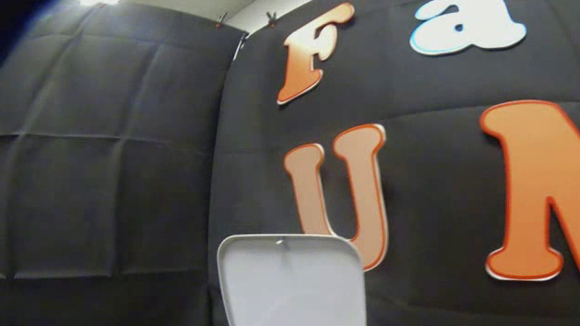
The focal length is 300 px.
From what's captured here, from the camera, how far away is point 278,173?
30.14 inches

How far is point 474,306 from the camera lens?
0.361 meters

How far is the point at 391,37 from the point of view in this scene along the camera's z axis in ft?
1.963

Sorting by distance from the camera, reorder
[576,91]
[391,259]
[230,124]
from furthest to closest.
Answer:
[230,124], [391,259], [576,91]

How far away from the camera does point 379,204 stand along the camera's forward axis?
0.519 meters

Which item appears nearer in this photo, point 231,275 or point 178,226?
point 231,275

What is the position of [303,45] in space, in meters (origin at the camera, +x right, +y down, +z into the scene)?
(0.013, -0.402, 0.827)

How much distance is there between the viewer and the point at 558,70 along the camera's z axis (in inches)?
12.58

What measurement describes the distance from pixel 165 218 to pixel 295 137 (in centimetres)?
47.6

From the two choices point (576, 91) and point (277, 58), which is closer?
point (576, 91)

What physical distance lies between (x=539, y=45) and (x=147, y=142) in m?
1.053

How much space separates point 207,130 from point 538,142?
3.161 ft

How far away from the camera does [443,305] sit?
1.328ft

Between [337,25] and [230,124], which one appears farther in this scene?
[230,124]

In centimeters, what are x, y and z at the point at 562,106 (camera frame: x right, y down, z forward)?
(39.2, -13.9, 30.8)

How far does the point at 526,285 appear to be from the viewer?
11.89 inches

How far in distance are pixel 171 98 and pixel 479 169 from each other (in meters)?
0.954

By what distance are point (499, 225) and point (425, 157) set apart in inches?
7.25

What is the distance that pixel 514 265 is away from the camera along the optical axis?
0.323 metres

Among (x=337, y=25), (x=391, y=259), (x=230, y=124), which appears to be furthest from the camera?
(x=230, y=124)

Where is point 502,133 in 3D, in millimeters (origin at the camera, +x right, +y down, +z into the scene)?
(319, -75, 377)

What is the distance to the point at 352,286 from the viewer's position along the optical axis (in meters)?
0.306

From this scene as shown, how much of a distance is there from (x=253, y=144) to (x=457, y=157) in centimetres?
58.9
